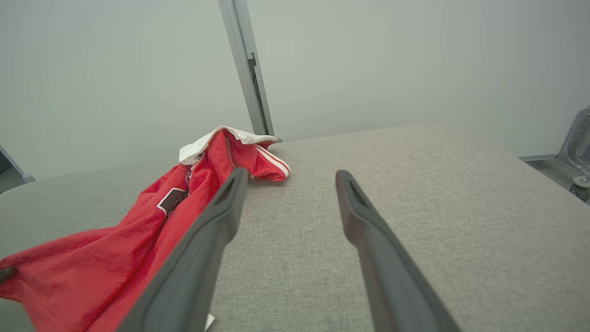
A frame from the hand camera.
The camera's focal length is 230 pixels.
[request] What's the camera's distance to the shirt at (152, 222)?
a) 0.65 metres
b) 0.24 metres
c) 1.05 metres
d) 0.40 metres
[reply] b
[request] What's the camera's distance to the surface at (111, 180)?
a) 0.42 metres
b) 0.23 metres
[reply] a
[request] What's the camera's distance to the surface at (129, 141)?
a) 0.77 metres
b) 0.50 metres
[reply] a
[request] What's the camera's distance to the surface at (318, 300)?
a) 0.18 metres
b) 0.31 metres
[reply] a
